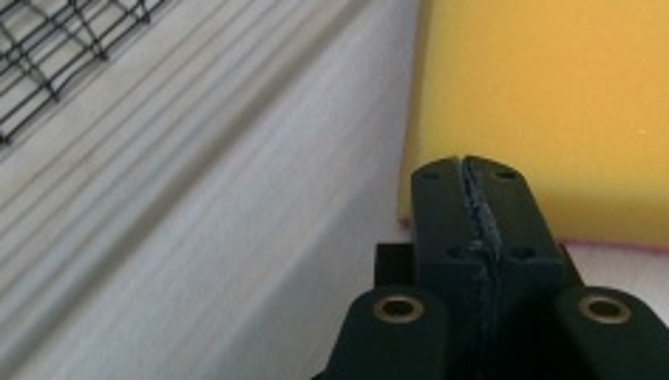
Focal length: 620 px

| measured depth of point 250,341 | 5.0 in |
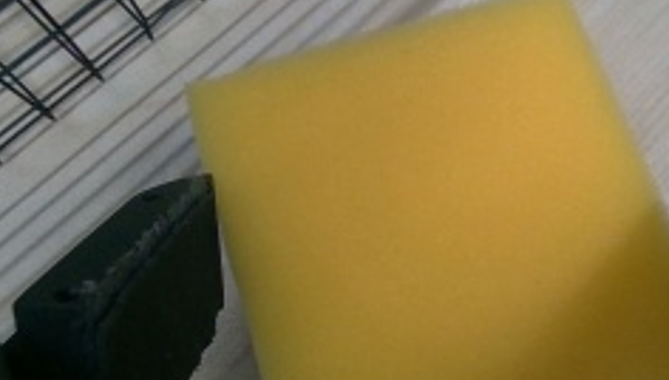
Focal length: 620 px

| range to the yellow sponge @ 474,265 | 3.3 in |
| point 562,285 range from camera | 3.3 in |
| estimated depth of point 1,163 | 5.2 in |
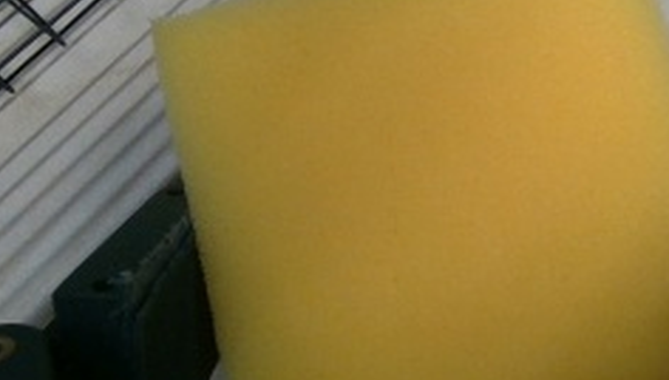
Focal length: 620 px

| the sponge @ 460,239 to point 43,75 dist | 3.5 in |
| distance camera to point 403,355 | 2.9 in |
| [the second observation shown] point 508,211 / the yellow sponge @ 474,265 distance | 0.4 in |
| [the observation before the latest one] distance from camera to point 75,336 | 2.5 in |
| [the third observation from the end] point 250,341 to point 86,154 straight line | 2.2 in |
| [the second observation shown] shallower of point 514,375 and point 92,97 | point 514,375 |
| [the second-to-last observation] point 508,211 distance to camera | 3.4 in |
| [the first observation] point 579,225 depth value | 4.7 in |
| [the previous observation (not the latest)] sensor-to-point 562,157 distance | 3.4 in |
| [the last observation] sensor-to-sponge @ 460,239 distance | 3.0 in |
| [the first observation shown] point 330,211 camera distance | 5.3 in |
